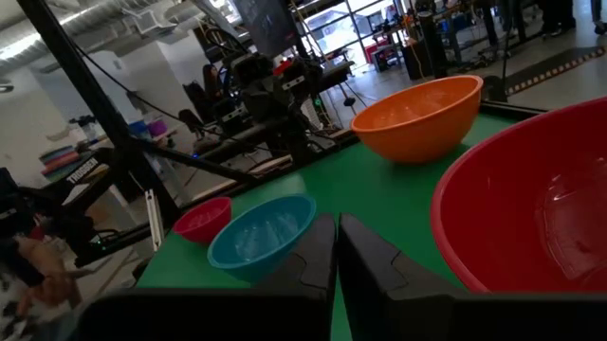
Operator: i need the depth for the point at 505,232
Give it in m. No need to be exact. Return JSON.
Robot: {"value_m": 0.25}
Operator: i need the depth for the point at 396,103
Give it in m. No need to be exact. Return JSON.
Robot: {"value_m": 0.59}
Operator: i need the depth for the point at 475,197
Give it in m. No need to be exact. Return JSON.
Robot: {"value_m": 0.26}
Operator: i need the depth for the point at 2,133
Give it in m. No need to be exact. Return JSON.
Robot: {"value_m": 2.73}
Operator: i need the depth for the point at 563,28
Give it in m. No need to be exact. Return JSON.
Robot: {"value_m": 3.07}
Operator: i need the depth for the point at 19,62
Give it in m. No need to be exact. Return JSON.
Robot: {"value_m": 2.86}
